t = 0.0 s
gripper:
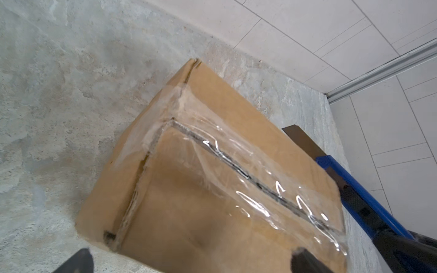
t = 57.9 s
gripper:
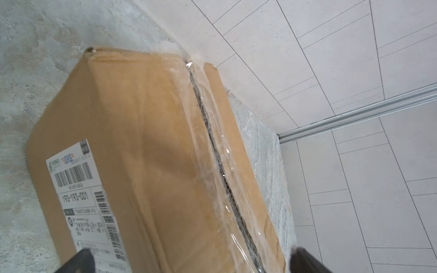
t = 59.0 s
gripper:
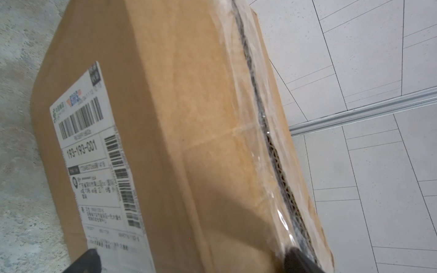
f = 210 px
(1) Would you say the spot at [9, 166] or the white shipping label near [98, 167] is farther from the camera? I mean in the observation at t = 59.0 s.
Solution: the spot at [9, 166]
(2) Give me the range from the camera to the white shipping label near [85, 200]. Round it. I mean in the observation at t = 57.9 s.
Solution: About 5 inches from the camera.
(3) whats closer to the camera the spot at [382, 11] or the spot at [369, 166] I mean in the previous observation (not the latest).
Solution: I'd say the spot at [382, 11].
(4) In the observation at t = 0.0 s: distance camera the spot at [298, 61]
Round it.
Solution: Looks like 25 inches.
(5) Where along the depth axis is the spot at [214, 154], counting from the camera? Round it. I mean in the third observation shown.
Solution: 3 inches.
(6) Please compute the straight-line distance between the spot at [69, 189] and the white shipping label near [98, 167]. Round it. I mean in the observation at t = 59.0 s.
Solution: The distance is about 2 inches.
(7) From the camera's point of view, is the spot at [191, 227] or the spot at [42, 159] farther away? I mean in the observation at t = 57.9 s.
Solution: The spot at [42, 159] is more distant.
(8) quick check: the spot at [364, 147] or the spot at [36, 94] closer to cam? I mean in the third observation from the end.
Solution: The spot at [36, 94], by the look of it.
